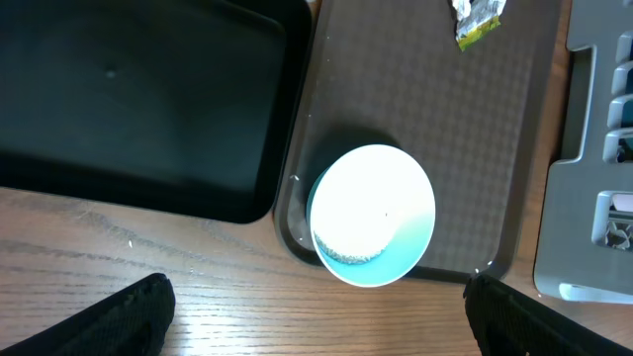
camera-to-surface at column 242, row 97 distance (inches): 10.7
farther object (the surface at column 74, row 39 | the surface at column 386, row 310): surface at column 386, row 310
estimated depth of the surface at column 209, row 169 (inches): 10.3
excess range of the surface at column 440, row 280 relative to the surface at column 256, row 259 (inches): 2.7
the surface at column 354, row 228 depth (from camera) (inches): 11.9
